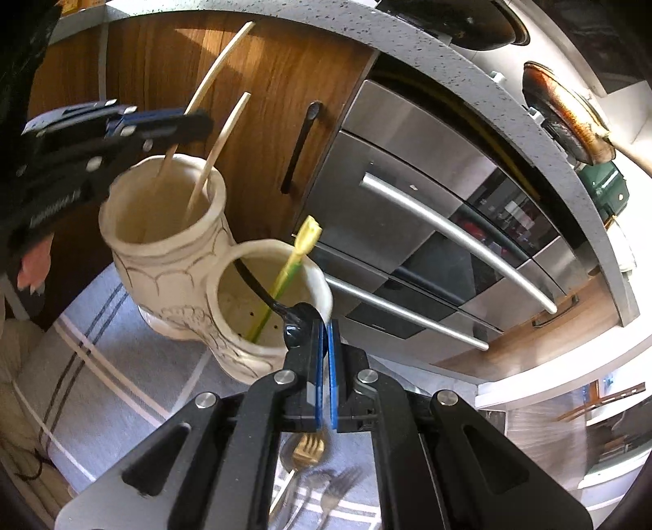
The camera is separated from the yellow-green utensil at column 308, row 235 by 6.2 in.
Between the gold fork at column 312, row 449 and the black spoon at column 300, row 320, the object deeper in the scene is the gold fork.
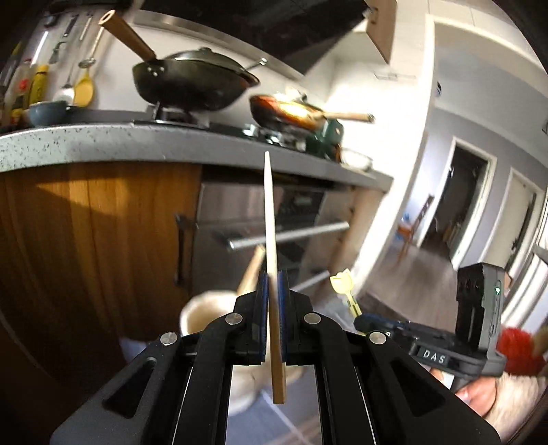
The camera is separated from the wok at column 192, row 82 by 14.2 in.
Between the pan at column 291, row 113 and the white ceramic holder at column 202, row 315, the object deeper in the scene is the pan.
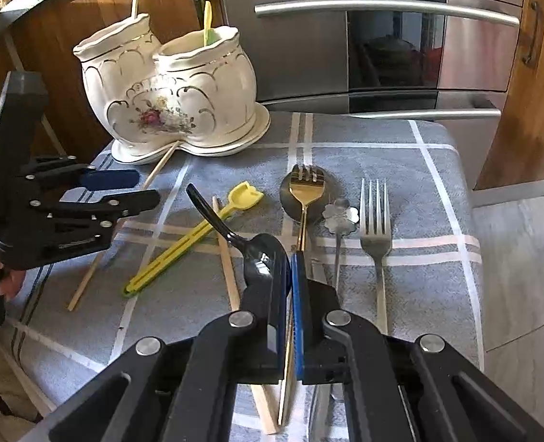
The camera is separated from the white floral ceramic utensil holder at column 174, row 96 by 8.8 in.
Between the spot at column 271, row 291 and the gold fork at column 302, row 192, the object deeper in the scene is the gold fork at column 302, row 192.
